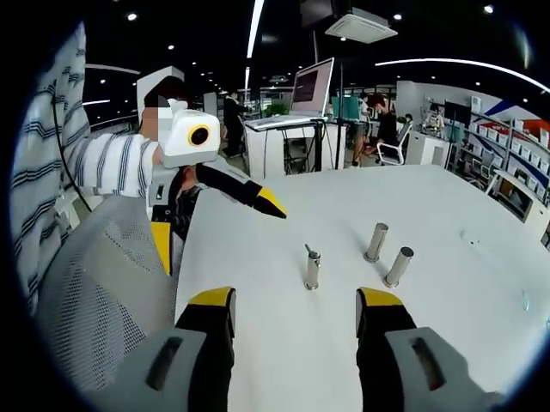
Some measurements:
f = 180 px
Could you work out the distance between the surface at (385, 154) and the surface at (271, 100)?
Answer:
3730 mm
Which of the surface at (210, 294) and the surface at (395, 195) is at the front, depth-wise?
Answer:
the surface at (210, 294)
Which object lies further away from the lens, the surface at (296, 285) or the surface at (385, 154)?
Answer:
the surface at (385, 154)
